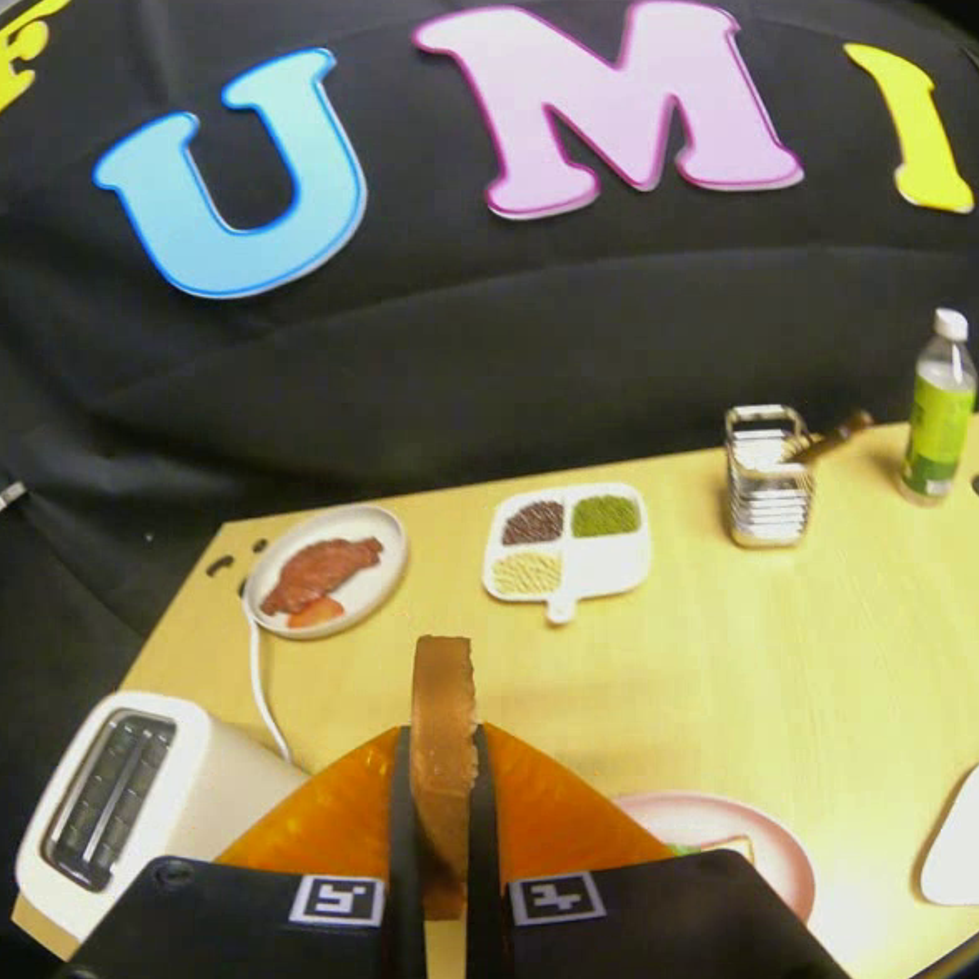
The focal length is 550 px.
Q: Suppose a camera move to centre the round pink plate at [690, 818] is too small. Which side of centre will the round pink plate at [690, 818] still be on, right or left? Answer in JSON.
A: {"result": "right"}
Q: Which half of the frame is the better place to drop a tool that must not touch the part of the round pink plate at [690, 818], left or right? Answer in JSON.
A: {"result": "left"}
